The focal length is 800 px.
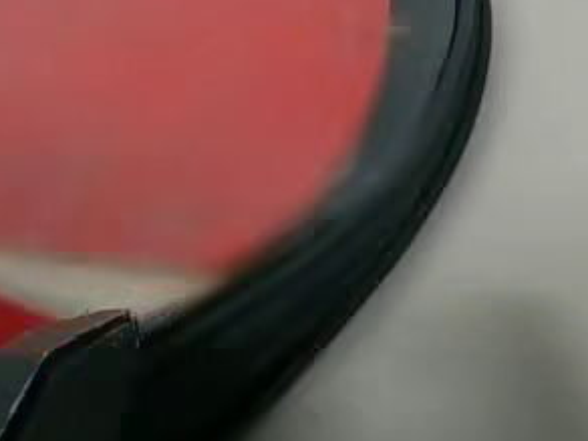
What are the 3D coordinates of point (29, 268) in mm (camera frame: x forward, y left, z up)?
(132, 44, -8)

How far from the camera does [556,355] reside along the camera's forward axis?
125mm

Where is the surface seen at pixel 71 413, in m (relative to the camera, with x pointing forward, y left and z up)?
(0.078, 0.022, -0.019)

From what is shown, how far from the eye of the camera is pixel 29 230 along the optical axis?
139 millimetres

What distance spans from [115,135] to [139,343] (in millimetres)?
58

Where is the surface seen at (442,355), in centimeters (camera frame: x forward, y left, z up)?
(12.8, -2.4, -2.2)

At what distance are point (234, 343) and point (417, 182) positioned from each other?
0.044 meters

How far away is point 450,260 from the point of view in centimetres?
13.9

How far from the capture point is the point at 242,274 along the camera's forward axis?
0.398ft

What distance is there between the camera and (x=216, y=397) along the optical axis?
0.375ft

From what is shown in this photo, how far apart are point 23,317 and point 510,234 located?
84mm

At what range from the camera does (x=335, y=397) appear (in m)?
0.125

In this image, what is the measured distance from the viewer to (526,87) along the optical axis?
0.165m

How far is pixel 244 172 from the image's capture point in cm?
13.9

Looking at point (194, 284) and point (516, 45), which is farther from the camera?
point (516, 45)

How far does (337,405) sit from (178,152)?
0.178ft

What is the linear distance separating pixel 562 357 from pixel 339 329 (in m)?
0.036

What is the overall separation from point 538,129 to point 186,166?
7.0 cm

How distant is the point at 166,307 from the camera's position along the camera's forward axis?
4.72 inches
